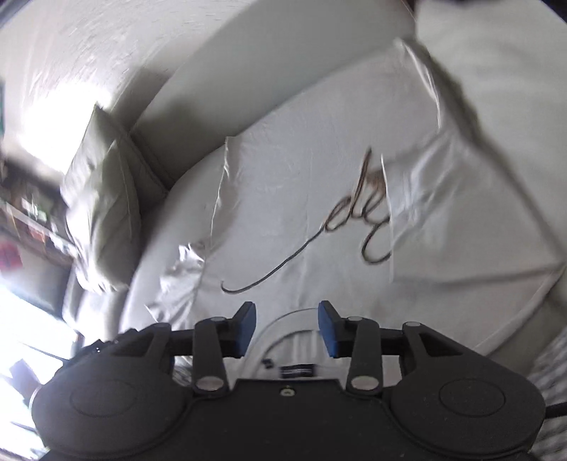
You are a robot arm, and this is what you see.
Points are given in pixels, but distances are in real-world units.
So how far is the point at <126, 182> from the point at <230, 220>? approximately 53 centimeters
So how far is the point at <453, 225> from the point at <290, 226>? approximately 19 centimeters
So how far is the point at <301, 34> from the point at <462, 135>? approximately 42 centimeters
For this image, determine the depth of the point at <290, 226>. approximately 33 centimeters
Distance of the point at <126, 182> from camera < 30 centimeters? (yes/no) no
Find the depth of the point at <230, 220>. approximately 43 centimeters
